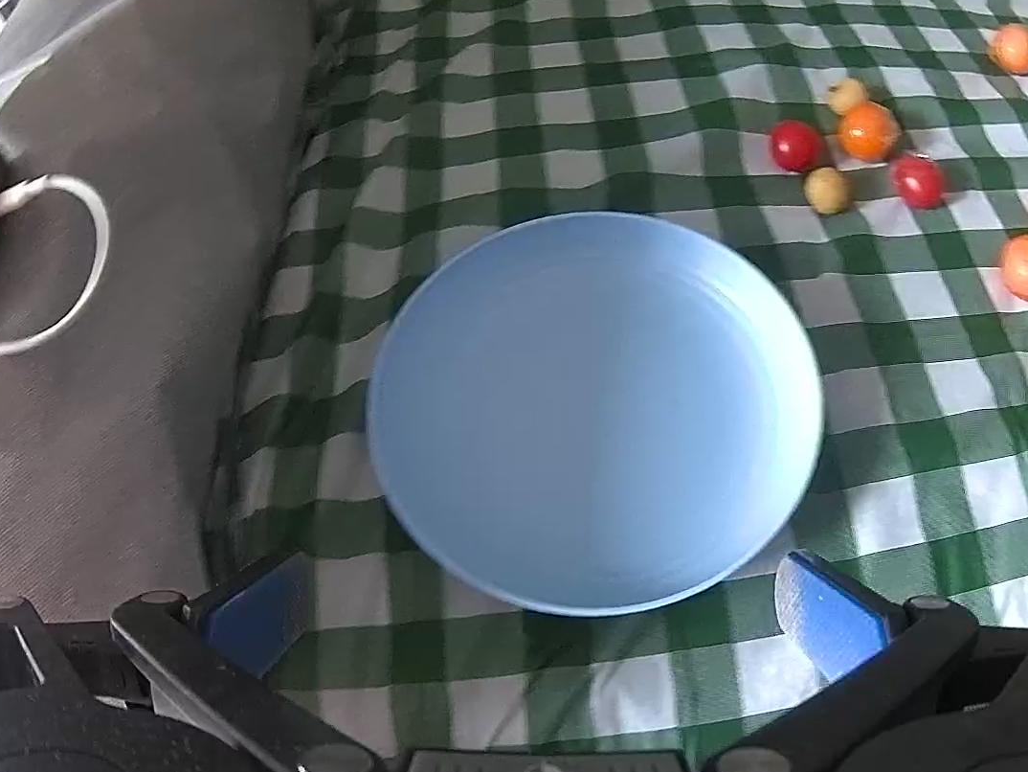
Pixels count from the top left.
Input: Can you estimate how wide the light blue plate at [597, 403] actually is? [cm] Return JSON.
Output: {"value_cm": 19.0}
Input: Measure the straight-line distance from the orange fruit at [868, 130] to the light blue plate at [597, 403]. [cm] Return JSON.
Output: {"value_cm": 23.0}
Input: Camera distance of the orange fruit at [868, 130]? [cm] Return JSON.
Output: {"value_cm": 36.4}
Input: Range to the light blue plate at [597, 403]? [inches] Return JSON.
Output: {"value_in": 12.3}
